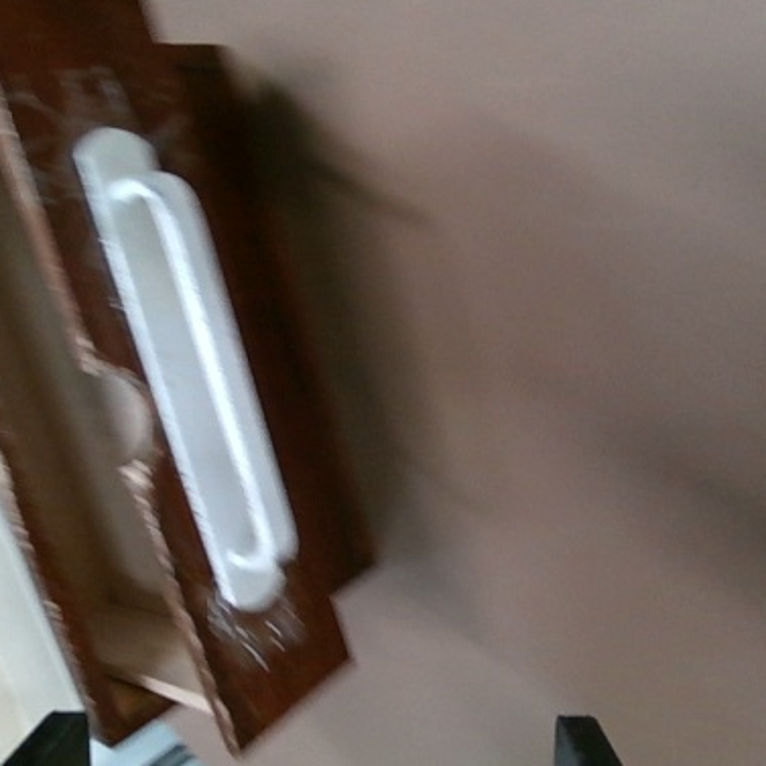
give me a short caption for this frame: A blurry, tilted wrist-cam view of a brown wooden box or drawer with a white handle, against a plain pinkish-beige surface.
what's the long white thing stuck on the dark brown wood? It looks like a pull handle on a backing plate.
Measured only along the gripper's pointing direction, how far away from the fingertips is the long white bar handle near [189, 395]? 7.3 in
Find the gripper displacement, left-right and up-down in the camera view, that aligns it with the long white bar handle near [189, 395]. 2.6 in left; 1.6 in up
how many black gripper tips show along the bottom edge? two
